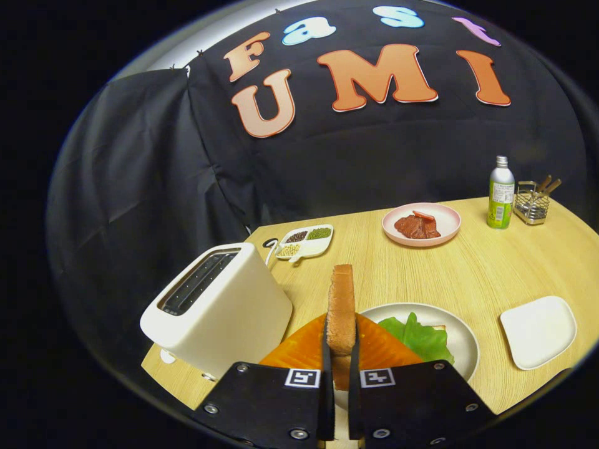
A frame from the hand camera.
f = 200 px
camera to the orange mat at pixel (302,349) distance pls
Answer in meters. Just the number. 0.089
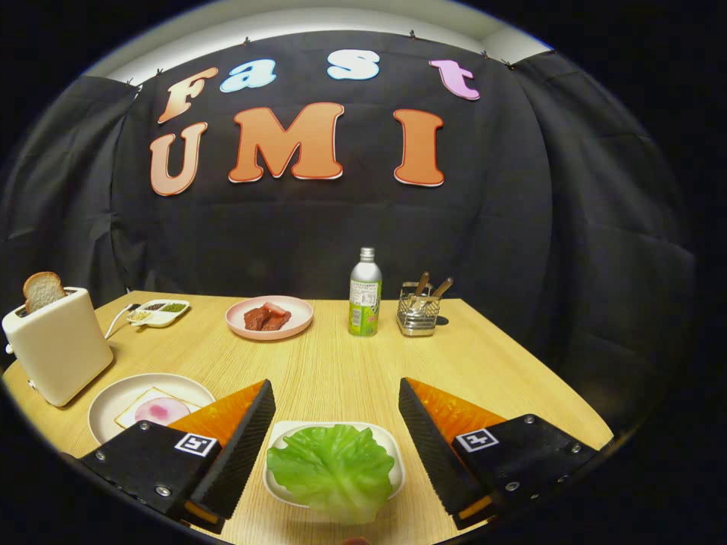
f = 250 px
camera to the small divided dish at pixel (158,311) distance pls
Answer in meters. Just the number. 0.458
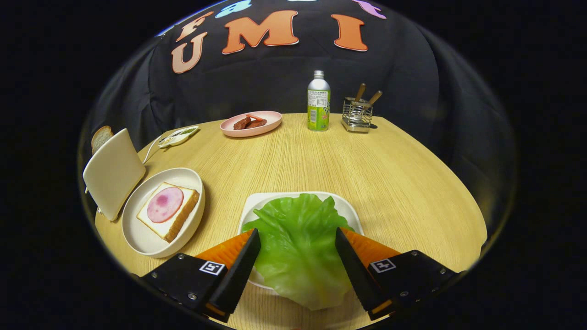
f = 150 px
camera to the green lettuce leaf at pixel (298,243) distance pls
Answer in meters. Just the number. 0.131
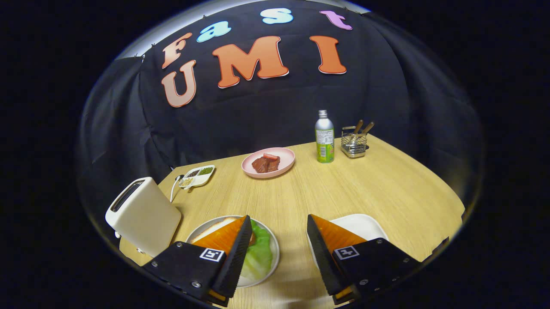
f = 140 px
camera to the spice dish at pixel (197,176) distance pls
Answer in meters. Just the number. 0.507
